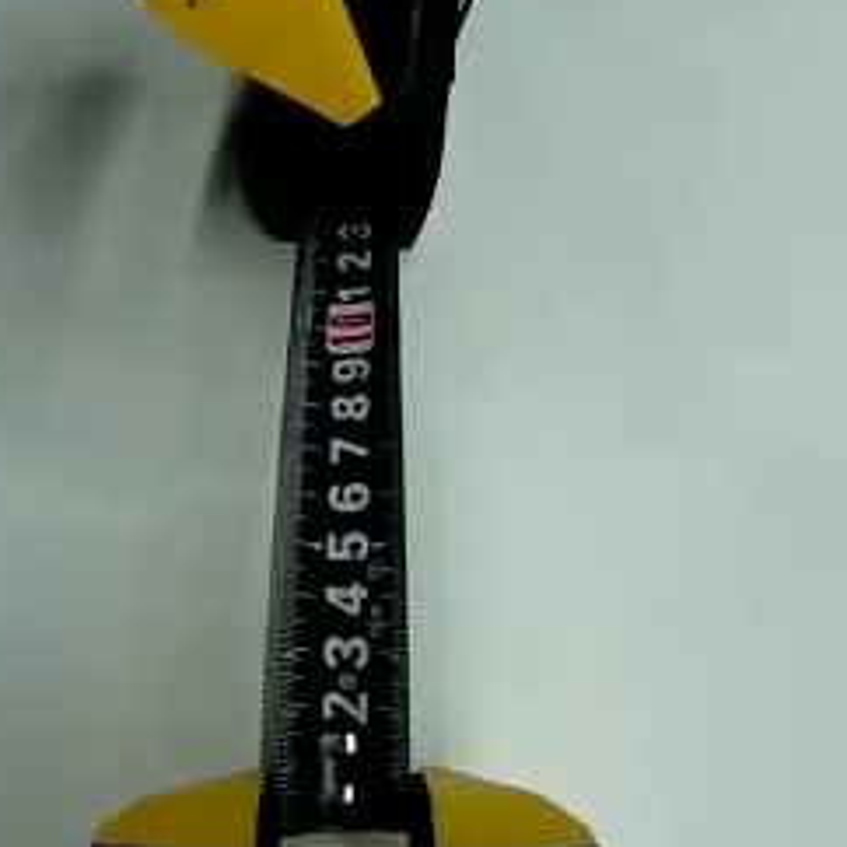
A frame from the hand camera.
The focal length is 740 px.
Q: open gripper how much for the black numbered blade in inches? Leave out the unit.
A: 0.9
